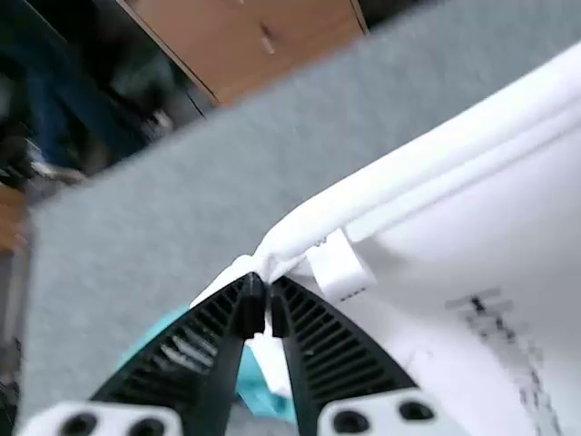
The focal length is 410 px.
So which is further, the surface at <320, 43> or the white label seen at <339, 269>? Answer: surface at <320, 43>
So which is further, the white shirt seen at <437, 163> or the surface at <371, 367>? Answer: white shirt seen at <437, 163>
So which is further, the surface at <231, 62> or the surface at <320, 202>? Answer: surface at <231, 62>
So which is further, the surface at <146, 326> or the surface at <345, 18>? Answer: surface at <345, 18>
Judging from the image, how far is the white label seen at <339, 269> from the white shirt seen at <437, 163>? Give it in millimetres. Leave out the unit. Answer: 47
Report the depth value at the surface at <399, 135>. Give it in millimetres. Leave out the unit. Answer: 393
